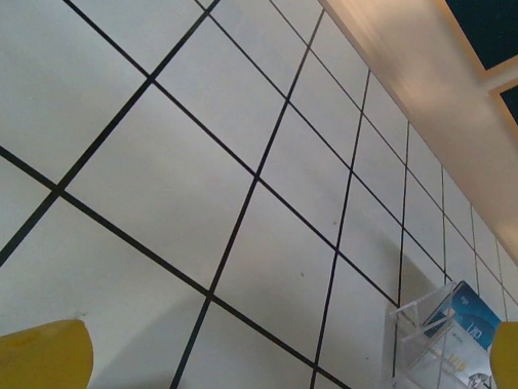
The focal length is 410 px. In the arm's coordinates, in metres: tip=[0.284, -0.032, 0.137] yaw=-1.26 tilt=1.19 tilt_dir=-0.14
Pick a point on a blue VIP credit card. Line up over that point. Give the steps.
Blue VIP credit card: pixel (463, 304)
Where the gripper would land: (64, 379)
Error right in the image: about 0.286 m
Error up in the image: about 0.075 m
Image right, in the arm's axes = (cos(yaw), sin(yaw)) = (cos(-1.26), sin(-1.26)) = (0.306, -0.952)
Image up, in the arm's axes = (-sin(yaw), cos(yaw)) = (0.952, 0.306)
Move = error right * image right + error up * image up = 0.286 * (0.306, -0.952) + 0.075 * (0.952, 0.306) = (0.159, -0.249) m
Goal = tip + move = (0.284, -0.032) + (0.159, -0.249) = (0.443, -0.281) m
Distance to move = sqrt(0.159^2 + (-0.249)^2) = 0.295 m
Lined up before moving (within 0.02 m)? 0.295 >= 0.02, so no
